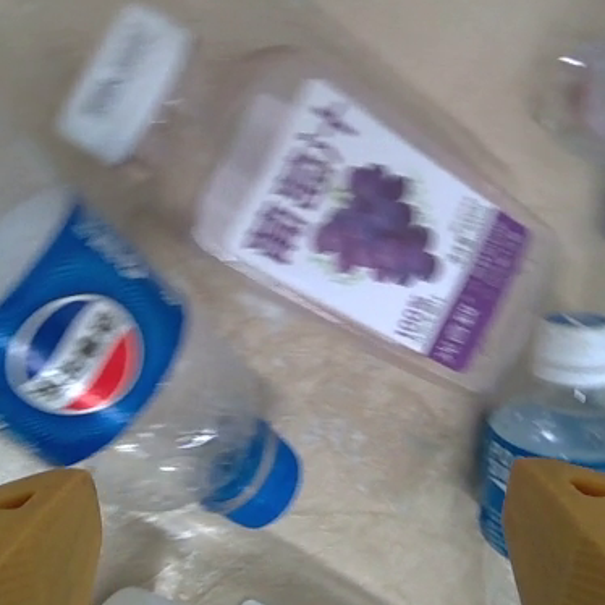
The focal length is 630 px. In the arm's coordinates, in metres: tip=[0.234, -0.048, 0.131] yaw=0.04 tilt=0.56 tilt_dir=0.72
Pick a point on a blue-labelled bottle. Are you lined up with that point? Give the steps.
Blue-labelled bottle: pixel (57, 346)
Where the gripper would land: (178, 377)
Error right in the image ≈ -0.028 m
Error up in the image ≈ 0.011 m
Image right, in the arm's axes = (cos(yaw), sin(yaw)) = (cos(0.04), sin(0.04)) = (0.999, 0.040)
Image up, in the arm's axes = (-sin(yaw), cos(yaw)) = (-0.040, 0.999)
Move = error right × image right + error up × image up = -0.028 × (0.999, 0.040) + 0.011 × (-0.040, 0.999) = (-0.028, 0.010) m
New position = tip + move = (0.234, -0.048) + (-0.028, 0.010) = (0.206, -0.038) m
Distance to move = √((-0.028)² + 0.010²) = 0.030 m
Lined up (within 0.02 m)? 0.030 ≥ 0.02, so no
